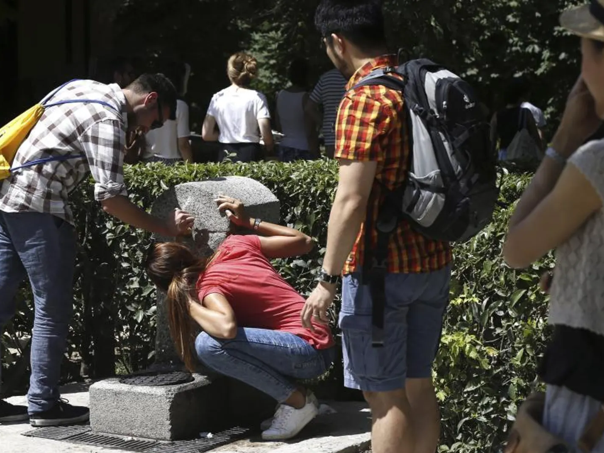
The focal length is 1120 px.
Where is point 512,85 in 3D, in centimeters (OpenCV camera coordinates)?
(214, -144, 1136)

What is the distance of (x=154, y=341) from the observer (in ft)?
19.7

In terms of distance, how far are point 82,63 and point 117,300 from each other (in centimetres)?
1197

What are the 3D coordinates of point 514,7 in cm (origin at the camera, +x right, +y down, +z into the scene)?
(391, -403, 2054)

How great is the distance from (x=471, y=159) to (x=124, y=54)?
11.5 metres

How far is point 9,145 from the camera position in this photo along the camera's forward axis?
529 centimetres

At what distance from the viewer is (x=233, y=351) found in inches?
189

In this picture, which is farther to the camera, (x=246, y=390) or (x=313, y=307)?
(x=246, y=390)

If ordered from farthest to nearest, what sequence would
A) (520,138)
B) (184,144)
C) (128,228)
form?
(520,138)
(184,144)
(128,228)

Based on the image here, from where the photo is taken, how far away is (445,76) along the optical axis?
370cm

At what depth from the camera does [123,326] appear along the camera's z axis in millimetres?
6203

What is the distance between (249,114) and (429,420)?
5644mm

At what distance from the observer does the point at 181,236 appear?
17.1 ft

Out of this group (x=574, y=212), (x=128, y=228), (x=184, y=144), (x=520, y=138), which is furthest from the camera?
(x=520, y=138)

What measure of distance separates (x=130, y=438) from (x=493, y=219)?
1.94 meters

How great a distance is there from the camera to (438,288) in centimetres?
382

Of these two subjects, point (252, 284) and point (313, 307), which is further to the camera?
point (252, 284)

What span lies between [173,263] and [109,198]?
41 cm

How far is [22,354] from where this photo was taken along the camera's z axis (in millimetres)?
6197

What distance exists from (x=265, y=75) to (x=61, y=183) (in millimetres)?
22613

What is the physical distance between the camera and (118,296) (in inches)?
239

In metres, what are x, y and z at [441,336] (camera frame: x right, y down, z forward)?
(0.57, 0.45, 4.56)

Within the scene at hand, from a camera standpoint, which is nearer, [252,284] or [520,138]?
[252,284]
